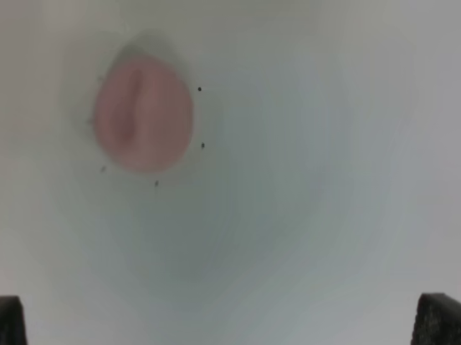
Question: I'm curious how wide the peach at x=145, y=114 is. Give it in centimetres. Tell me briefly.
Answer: About 6.7 centimeters across.

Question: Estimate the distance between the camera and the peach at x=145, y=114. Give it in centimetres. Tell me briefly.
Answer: Maybe 32.1 centimeters.

